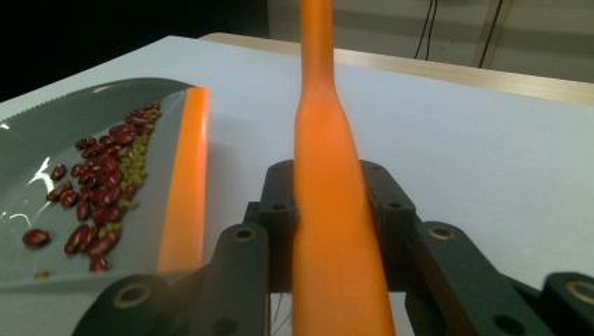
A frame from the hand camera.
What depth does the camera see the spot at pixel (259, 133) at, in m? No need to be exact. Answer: 0.28m
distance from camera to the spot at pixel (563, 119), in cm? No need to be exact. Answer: 26cm
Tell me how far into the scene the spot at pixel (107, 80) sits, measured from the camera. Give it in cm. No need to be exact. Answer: 41cm
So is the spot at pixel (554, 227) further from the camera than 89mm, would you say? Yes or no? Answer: Yes
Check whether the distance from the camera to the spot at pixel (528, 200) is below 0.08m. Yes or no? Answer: No
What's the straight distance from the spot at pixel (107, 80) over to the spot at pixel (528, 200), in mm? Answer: 477mm
